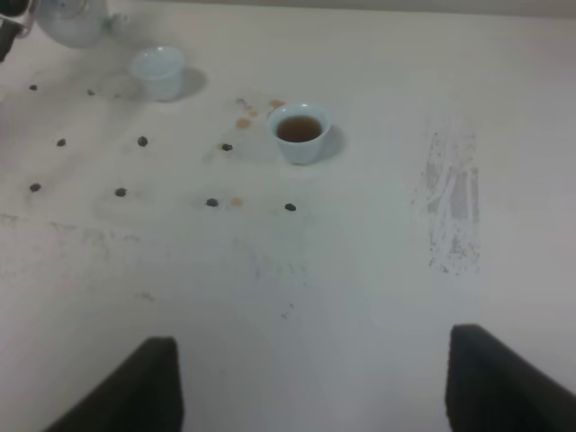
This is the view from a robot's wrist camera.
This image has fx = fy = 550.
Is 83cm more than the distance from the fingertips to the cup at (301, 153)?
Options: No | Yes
Yes

